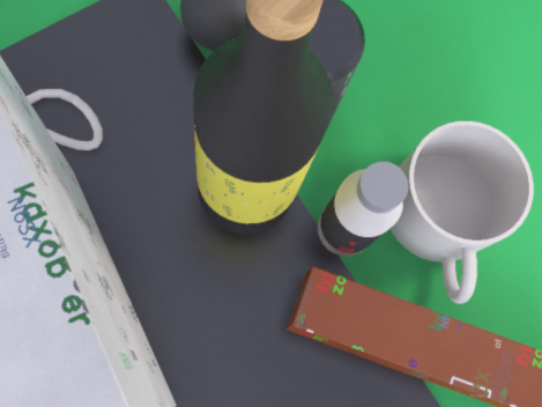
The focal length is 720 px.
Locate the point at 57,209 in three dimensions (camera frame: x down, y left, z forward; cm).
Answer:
(0.2, 8.7, 29.9)

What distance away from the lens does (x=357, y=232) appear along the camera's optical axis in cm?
48.2

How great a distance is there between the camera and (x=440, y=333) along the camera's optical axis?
1.688ft

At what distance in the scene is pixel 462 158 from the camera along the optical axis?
581mm

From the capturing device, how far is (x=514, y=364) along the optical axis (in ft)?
1.685

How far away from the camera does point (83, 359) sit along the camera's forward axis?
0.245 m

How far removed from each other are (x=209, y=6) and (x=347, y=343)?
26.5 cm

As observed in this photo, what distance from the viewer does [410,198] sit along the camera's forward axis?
19.89 inches

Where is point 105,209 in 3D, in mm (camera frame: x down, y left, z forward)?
(5, 125, 555)

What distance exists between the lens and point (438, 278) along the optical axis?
1.858 ft

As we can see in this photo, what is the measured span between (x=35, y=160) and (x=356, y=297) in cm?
28.0

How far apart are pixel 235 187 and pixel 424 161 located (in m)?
0.211

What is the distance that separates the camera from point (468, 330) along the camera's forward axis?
517 millimetres

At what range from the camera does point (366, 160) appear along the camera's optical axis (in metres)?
0.585

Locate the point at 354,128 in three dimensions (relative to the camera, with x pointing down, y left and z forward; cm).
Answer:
(-6.1, -6.8, 59.0)

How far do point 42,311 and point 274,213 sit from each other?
273 mm
